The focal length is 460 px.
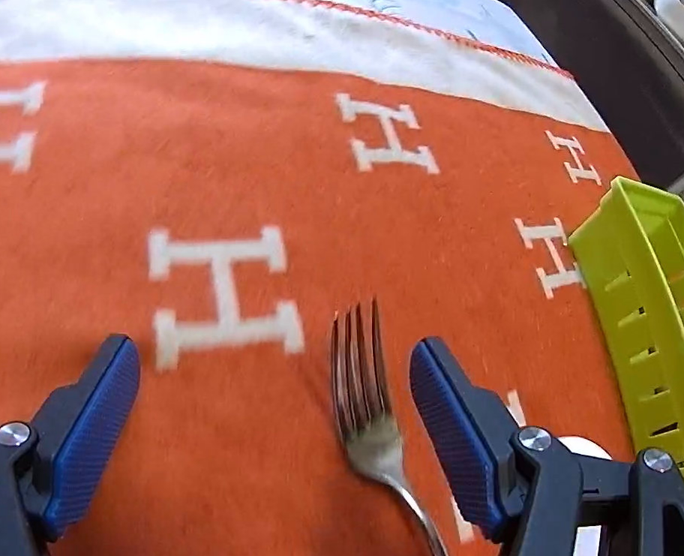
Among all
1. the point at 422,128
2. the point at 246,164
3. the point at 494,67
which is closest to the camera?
the point at 246,164

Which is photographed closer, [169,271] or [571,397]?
[169,271]

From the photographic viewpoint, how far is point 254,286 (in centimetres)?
14.4

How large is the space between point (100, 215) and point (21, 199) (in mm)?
28

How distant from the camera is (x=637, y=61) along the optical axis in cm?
56.0

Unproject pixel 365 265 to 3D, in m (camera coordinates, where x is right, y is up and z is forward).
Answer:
(0.009, 0.005, 0.168)

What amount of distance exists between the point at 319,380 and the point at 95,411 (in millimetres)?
72

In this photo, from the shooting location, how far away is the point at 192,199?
0.148 m

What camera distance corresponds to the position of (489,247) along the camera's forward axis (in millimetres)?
204

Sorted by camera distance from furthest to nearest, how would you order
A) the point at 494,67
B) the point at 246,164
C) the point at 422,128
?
the point at 494,67 > the point at 422,128 > the point at 246,164

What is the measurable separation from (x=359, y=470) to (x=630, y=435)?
0.163m

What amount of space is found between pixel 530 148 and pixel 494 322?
0.142 meters

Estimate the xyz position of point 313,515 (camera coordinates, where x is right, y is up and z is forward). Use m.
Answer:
(-0.006, -0.069, 0.121)

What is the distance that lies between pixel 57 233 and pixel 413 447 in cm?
13.2

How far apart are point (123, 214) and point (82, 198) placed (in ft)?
0.050

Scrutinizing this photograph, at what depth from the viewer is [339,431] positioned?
13.6cm

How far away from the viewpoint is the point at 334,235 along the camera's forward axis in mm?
168

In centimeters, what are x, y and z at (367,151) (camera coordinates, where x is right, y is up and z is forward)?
(1.2, 5.5, 19.7)

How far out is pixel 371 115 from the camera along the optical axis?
0.688 ft

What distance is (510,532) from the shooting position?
0.070 meters

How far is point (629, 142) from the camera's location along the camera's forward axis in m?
0.609

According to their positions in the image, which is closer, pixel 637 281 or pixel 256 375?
pixel 256 375

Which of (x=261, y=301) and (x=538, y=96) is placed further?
(x=538, y=96)
